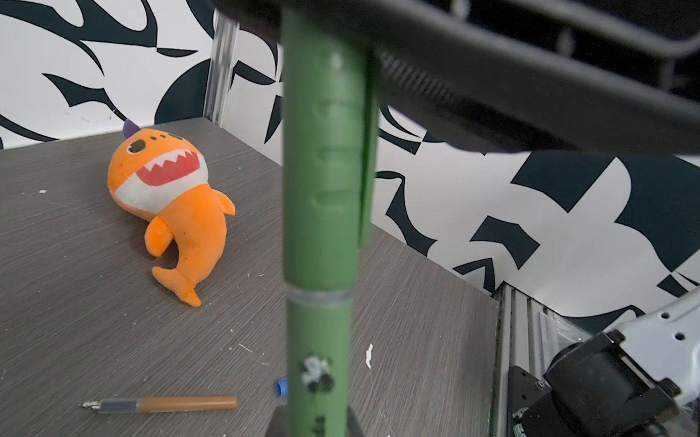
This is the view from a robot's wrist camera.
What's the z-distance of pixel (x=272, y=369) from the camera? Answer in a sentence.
The estimated depth of pixel (x=272, y=369) from the camera is 0.34 meters.

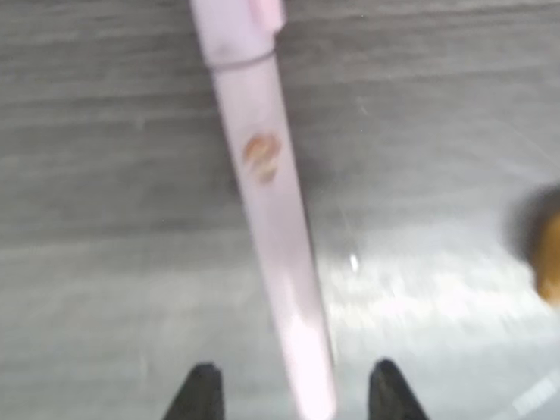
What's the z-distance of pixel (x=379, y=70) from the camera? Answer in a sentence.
The estimated depth of pixel (x=379, y=70) from the camera is 0.10 meters.

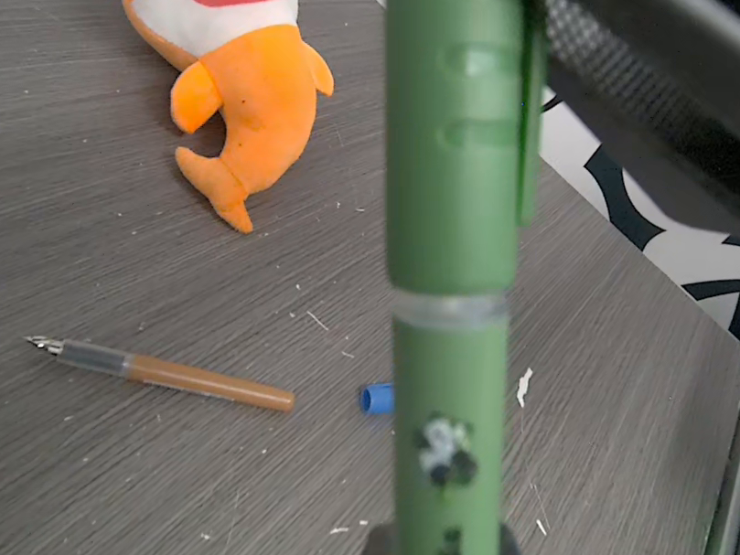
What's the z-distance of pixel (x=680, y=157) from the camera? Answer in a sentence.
The estimated depth of pixel (x=680, y=157) from the camera is 0.08 meters.

